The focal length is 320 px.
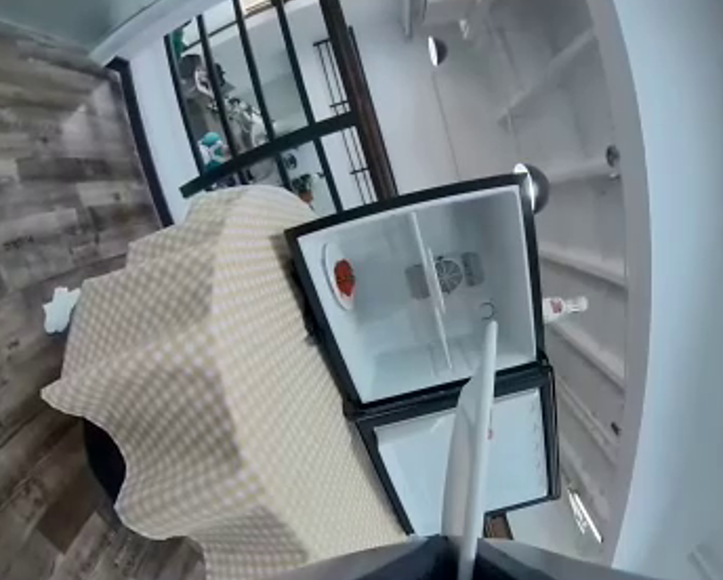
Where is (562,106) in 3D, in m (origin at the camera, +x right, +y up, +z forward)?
(2.117, 2.286, 3.142)

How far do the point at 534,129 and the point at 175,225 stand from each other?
15.411 ft

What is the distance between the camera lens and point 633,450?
1432 mm

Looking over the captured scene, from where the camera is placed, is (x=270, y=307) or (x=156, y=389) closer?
(x=156, y=389)

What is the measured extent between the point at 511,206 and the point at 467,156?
4.42 metres

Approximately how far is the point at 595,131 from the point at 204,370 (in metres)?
3.89

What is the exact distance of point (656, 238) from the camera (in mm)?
1160

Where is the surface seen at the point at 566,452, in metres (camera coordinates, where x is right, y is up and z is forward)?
(2.975, -2.329, 3.583)

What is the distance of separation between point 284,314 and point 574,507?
4948mm

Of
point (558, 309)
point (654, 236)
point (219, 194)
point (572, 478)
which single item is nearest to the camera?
point (219, 194)

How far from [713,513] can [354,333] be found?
3888mm

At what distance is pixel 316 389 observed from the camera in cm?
61.6

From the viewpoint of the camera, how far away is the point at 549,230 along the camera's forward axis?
4.31m

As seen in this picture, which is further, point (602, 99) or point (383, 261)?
point (602, 99)

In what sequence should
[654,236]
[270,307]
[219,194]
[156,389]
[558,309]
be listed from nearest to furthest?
[156,389]
[270,307]
[219,194]
[558,309]
[654,236]

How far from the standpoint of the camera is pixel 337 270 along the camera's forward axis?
0.74 meters

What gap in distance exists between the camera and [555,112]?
331.3 cm

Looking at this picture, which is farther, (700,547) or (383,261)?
(700,547)

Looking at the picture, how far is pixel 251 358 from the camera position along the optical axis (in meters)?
0.46

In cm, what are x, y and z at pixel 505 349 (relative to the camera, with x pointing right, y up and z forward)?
(33.3, -13.1, 68.2)

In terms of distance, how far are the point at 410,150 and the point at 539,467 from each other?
464.5 centimetres

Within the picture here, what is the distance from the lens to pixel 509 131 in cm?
428.1

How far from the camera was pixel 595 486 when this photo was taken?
9.685ft
